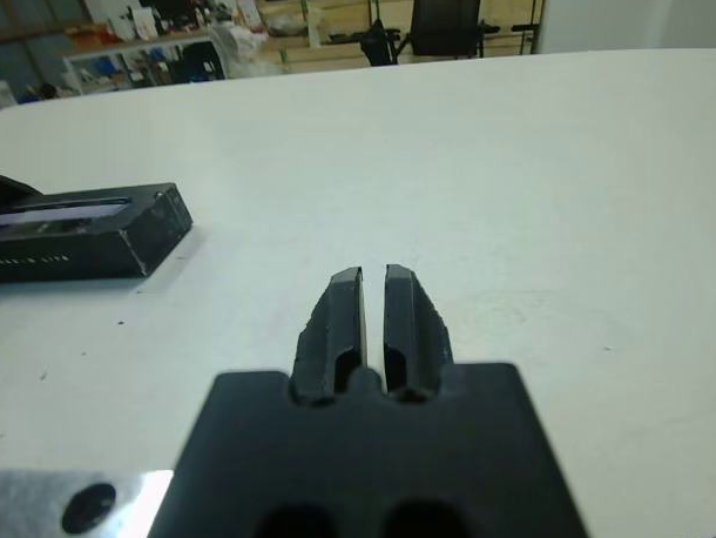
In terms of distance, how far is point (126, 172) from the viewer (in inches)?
12.41

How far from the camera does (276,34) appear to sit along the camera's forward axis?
9.089ft

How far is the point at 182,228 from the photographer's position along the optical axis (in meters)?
0.206

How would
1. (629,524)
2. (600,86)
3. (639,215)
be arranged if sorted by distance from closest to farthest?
1. (629,524)
2. (639,215)
3. (600,86)

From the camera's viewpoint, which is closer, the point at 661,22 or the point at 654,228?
the point at 654,228

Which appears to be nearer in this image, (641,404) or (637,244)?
(641,404)

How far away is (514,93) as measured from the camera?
38.7 centimetres

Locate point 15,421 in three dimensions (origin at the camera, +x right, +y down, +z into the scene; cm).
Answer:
(-11.4, 5.1, 11.5)

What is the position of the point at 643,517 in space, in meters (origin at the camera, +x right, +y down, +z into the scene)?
(0.066, 0.057, 0.072)

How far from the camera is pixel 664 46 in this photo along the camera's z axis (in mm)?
1951

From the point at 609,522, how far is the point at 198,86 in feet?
2.486

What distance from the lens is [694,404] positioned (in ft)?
0.301

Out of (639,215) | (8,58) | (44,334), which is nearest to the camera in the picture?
(44,334)

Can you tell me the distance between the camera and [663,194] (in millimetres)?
186

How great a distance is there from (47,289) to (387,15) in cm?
282.4

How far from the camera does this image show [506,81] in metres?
0.433

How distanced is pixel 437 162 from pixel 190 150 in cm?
23.4

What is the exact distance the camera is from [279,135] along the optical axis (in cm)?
35.5

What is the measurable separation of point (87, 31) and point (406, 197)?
4.358 metres

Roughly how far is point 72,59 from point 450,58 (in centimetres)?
332.5

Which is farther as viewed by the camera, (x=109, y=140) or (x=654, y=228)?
(x=109, y=140)

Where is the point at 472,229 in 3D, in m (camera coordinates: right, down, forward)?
(0.060, -0.020, 0.180)

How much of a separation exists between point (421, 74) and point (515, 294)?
1.596 ft
